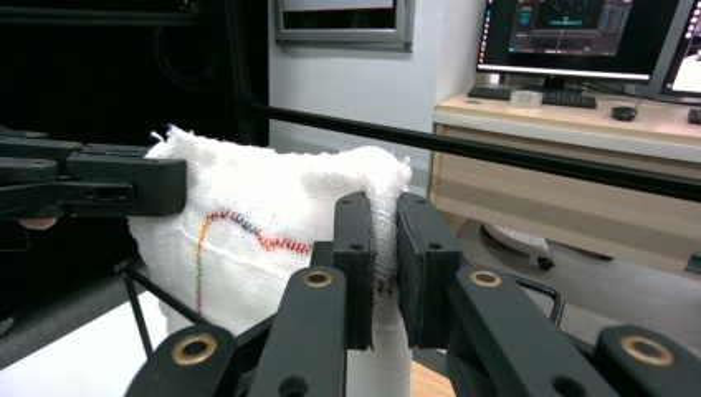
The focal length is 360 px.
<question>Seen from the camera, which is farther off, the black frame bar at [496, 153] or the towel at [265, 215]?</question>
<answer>black frame bar</answer>
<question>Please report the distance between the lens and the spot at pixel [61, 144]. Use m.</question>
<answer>0.152</answer>
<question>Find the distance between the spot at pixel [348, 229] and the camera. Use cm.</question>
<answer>8.6</answer>
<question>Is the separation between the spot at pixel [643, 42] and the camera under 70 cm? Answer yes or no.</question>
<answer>no</answer>
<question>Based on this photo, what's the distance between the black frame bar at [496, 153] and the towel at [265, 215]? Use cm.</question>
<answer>86.9</answer>
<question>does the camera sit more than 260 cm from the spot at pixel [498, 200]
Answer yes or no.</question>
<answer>no</answer>
